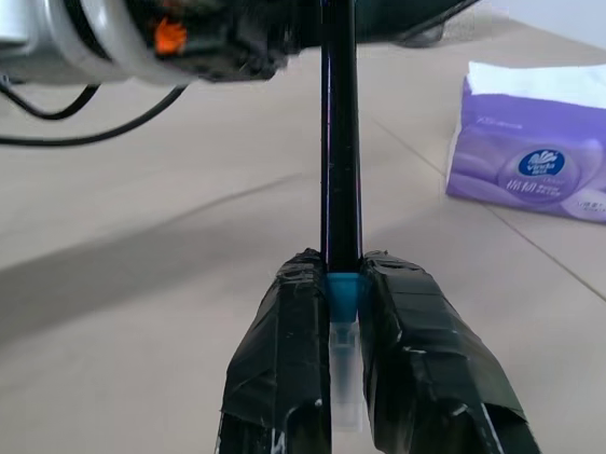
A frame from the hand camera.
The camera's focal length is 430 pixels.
* **closest to lens, the surface at [398, 224] or the surface at [473, 35]:** the surface at [398, 224]
* **depth separation the surface at [353, 131] to the surface at [30, 258]:** 18.2 centimetres
* **camera range to the surface at [414, 198]:** 32.2 centimetres
* **camera range to the surface at [193, 230]:** 30.1 centimetres
* **the surface at [398, 224]–the surface at [414, 198] distance:** 3.3 centimetres
* **the surface at [548, 288] camera distance:** 25.6 centimetres
